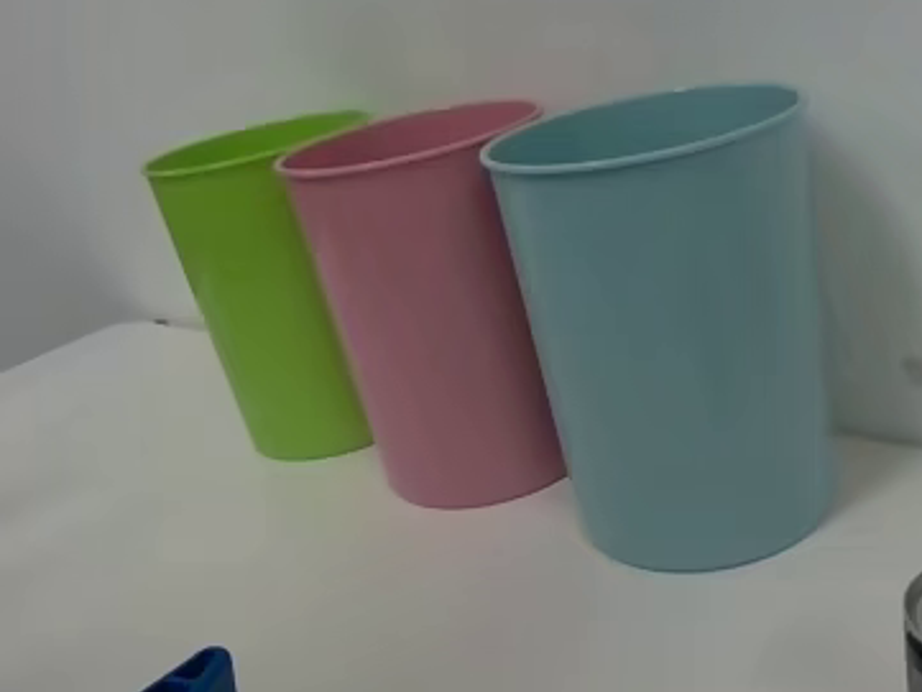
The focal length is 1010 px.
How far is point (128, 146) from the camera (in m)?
0.995
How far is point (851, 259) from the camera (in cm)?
57.1
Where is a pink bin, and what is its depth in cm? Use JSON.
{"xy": [409, 254], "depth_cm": 55.2}
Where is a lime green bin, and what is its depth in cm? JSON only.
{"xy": [236, 236], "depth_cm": 66.8}
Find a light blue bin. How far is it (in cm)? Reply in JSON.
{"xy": [670, 287], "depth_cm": 45.3}
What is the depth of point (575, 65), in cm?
62.9
